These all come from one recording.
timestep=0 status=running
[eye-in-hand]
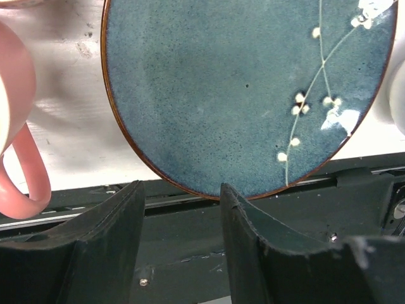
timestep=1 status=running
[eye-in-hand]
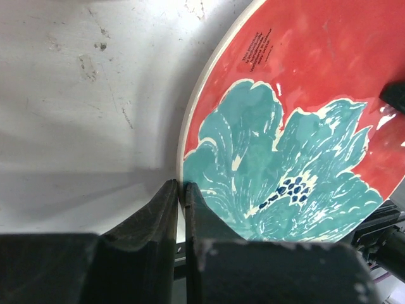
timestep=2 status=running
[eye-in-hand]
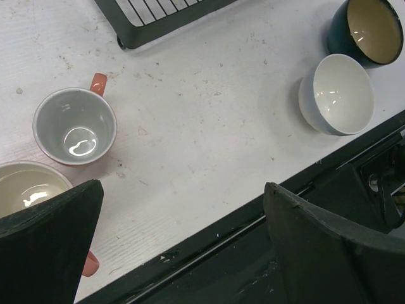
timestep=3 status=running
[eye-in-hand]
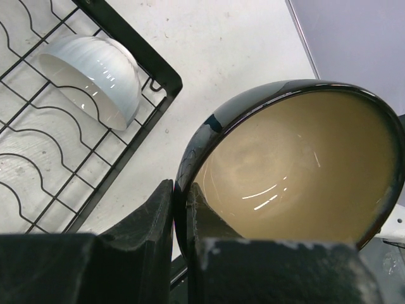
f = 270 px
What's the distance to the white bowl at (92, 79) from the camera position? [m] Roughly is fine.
0.25 m

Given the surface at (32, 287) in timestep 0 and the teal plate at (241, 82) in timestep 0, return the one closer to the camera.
the surface at (32, 287) in timestep 0

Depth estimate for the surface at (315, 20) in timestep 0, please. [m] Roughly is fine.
0.20 m

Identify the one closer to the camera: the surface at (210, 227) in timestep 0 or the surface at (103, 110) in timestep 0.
the surface at (103, 110) in timestep 0

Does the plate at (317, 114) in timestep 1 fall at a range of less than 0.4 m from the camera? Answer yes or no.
yes

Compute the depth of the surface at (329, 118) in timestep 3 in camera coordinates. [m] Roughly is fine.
0.14 m

